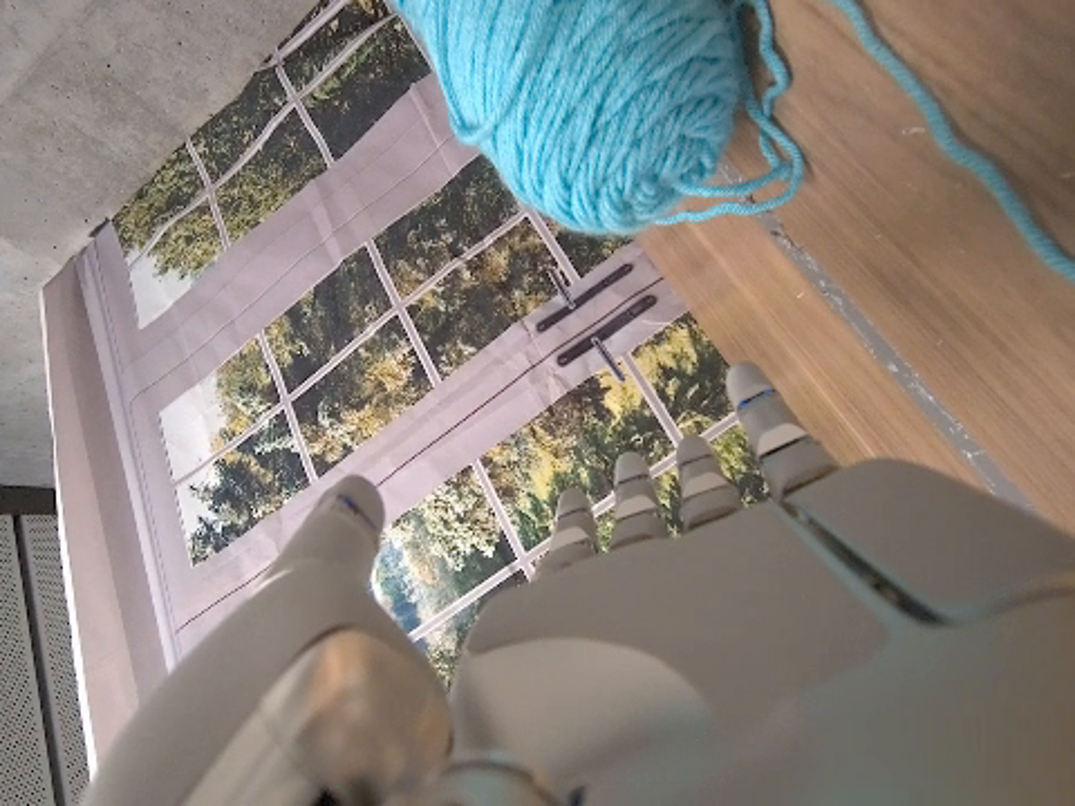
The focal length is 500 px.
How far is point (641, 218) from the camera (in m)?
0.21
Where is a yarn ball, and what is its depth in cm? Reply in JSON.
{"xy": [592, 86], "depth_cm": 17.3}
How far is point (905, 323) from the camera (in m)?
0.21
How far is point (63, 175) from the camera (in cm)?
85.2
